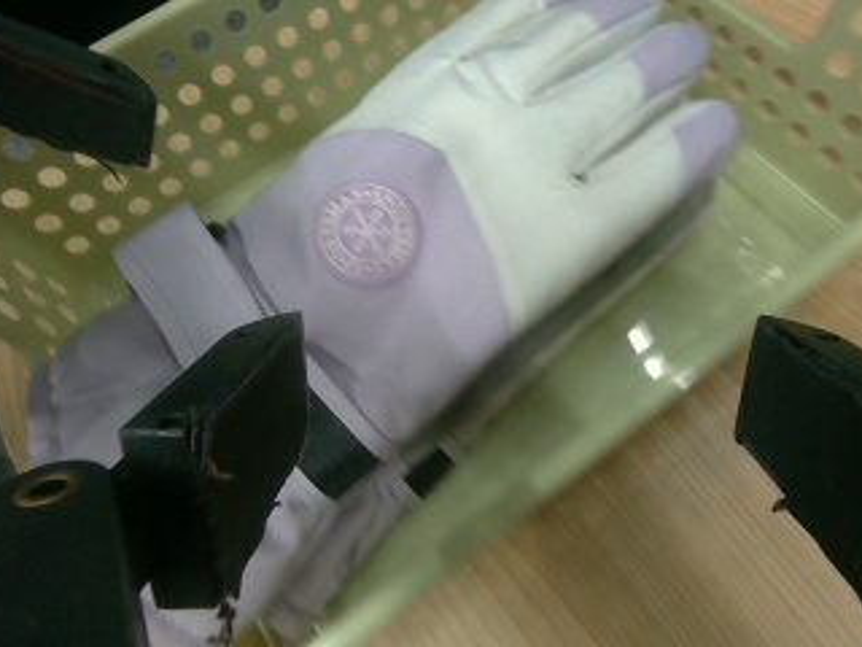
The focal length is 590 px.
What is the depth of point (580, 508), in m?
0.198
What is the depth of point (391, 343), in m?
0.158
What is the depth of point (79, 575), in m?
0.050
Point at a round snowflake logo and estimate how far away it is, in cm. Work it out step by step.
Position in the image: (367, 222)
Endpoints: (316, 234), (416, 234)
Span in the image = 416 - 316 = 100 px
Physical span ≈ 2.8 cm
Depth = focal length * physical span / span in the image = 590 * 2.8 / 100 = 16.5 cm
